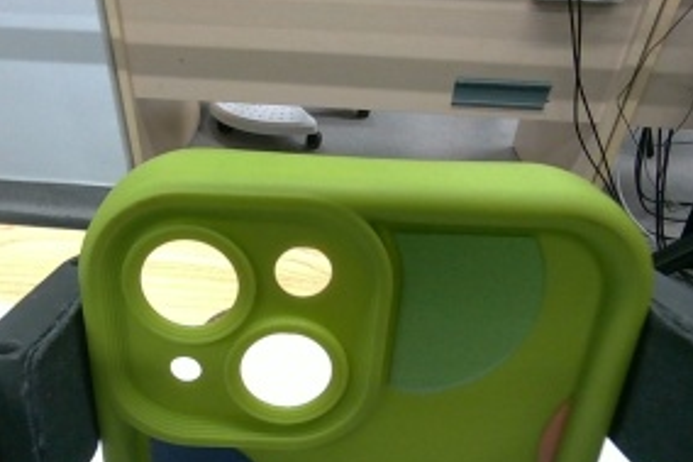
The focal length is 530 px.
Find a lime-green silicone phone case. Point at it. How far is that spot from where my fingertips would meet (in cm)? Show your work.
Where the fingertips would meet: pixel (337, 279), depth ≈ 11.2 cm
Lime-green silicone phone case: pixel (472, 321), depth ≈ 7.6 cm
Forward = object depth - fingertip depth = 7.6 - 11.2 = -3.6 cm
Right of the fingertips ≈ 1.6 cm
Down from the fingertips ≈ 0.3 cm
Straight-line distance = √(forward² + right² + down²) = √((-3.6)² + 1.6² + 0.3²) = 4.0 cm
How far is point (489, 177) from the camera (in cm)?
7.1
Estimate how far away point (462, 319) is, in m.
0.076
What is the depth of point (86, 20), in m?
1.208
